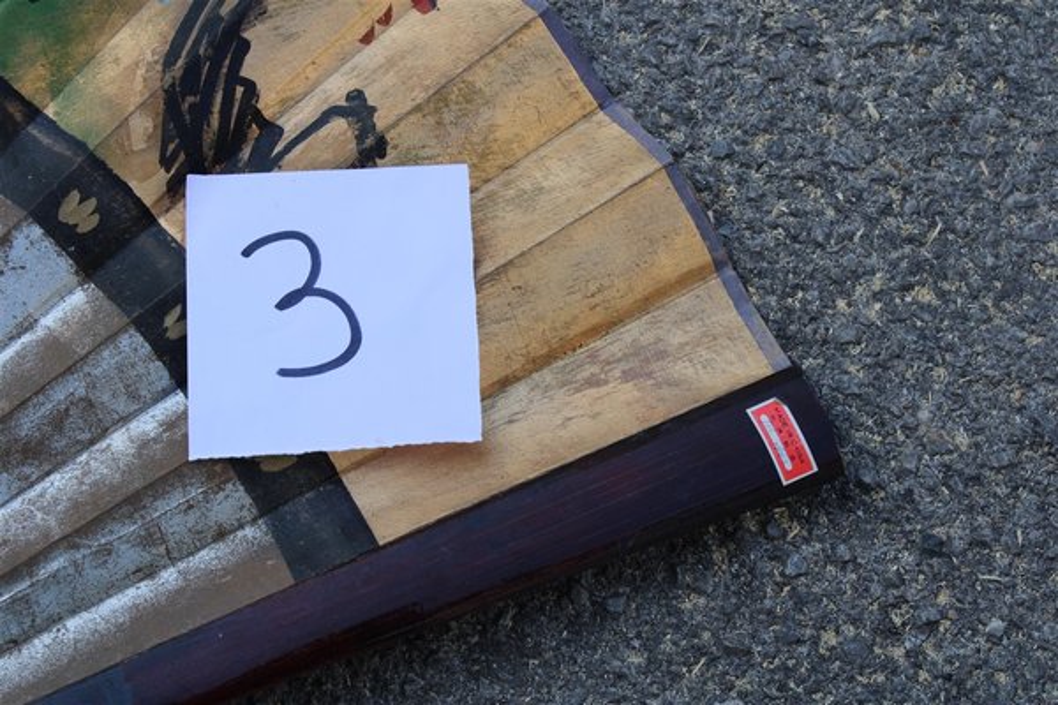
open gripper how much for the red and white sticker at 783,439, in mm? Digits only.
11
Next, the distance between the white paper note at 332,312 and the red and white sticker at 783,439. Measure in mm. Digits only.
151
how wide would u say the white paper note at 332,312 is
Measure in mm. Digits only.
93
